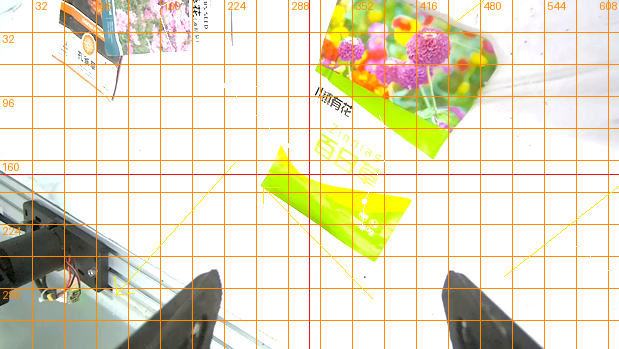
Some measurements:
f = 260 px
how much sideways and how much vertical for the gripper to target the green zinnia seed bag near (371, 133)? Right: 2.8 cm and up: 0.4 cm.
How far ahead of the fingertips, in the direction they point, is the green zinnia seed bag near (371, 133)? 11.7 cm.
